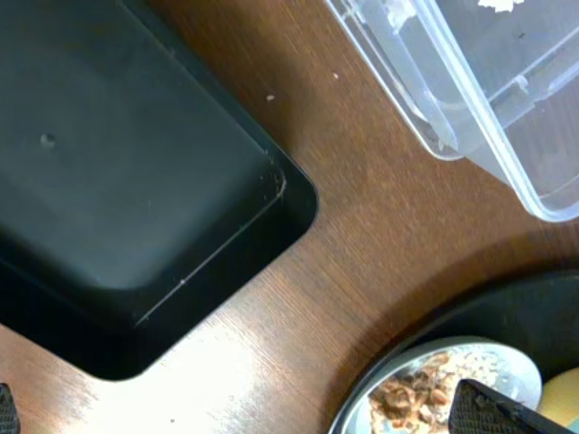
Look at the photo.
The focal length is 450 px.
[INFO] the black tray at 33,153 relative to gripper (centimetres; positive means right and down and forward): [-12.0, -0.8, +18.9]
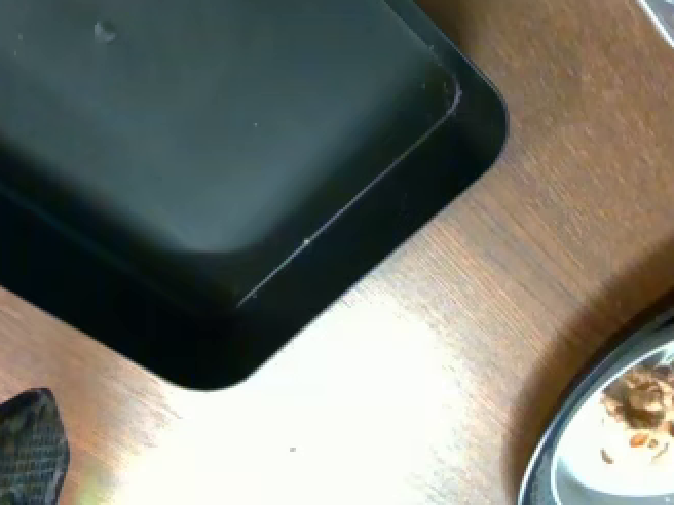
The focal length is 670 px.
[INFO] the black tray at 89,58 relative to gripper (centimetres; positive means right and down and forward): [-11.7, -0.5, +18.0]
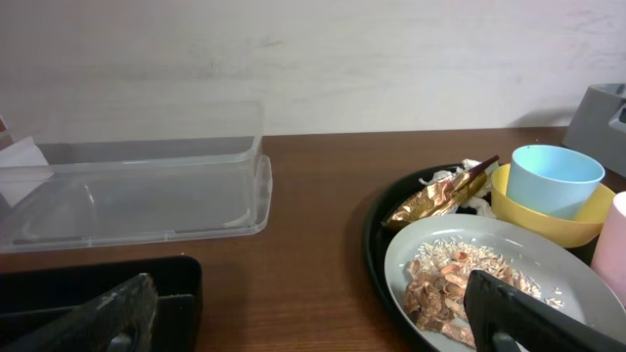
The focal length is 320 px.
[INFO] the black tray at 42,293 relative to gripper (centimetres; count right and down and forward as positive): [-24.3, +14.5, +13.5]
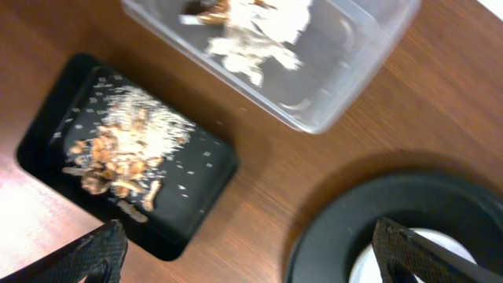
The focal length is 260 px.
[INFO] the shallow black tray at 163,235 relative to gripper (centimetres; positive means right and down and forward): [-13.5, +22.2, +21.1]
